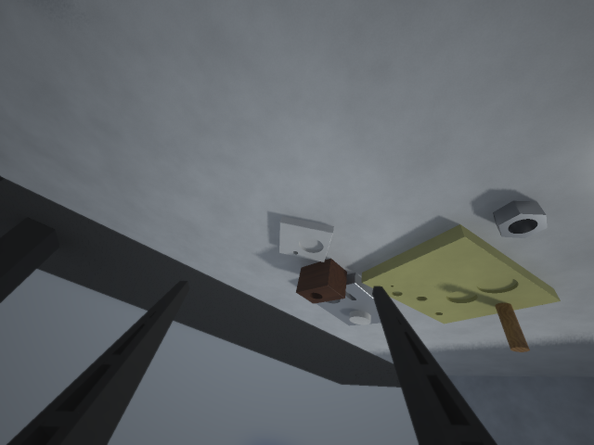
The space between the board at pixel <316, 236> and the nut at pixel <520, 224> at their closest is 16 cm.
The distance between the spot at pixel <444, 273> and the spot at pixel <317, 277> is 16 cm.
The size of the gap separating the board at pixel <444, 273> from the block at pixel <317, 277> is 2 cm.
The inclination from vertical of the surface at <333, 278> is 1°.
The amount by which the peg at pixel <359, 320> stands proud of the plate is 1 cm.
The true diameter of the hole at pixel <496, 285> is 4 cm.
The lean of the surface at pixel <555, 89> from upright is 90°.
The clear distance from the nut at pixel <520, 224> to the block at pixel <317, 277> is 19 cm.
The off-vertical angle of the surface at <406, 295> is 89°.
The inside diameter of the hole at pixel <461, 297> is 4 cm.
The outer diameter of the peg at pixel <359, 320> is 4 cm.
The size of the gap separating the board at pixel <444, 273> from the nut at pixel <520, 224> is 2 cm.
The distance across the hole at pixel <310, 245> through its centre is 3 cm.
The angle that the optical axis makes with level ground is 40°.
